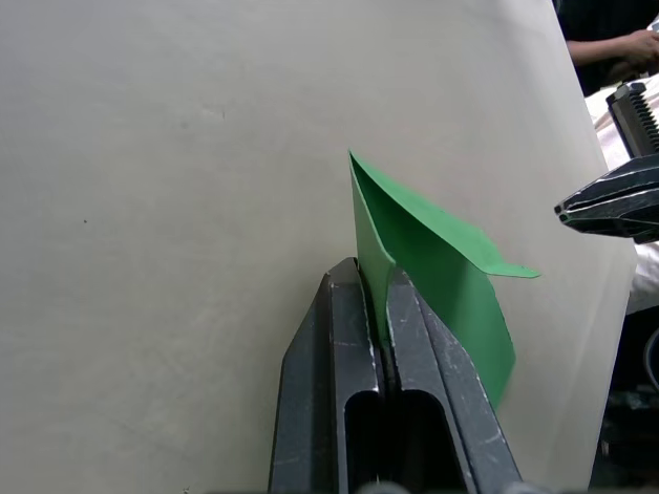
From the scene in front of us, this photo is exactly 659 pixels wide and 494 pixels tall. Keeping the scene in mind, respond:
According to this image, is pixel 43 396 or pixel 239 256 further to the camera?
pixel 239 256

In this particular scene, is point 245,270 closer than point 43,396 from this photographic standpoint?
No

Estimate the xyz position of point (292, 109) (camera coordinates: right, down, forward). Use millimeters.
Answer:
(-11, -42, 126)

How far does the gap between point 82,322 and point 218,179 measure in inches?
1.75

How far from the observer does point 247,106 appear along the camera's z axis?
0.377ft

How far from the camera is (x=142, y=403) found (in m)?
0.079

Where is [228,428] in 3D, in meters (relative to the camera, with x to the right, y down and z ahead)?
(-0.021, 0.038, 0.087)

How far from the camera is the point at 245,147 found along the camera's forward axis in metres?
0.111

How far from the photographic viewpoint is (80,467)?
0.231 feet

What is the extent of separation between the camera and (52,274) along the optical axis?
2.94 inches

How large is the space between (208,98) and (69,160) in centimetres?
3.9

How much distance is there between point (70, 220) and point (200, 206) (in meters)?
0.027

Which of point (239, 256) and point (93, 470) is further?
point (239, 256)

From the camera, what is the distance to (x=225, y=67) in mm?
113

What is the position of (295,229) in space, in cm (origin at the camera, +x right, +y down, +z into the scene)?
(-0.9, -0.5, 11.3)

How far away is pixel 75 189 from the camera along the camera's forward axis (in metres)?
0.080

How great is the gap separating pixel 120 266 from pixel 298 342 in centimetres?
4.1

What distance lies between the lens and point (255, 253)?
0.102 m

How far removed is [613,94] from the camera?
7.95 inches
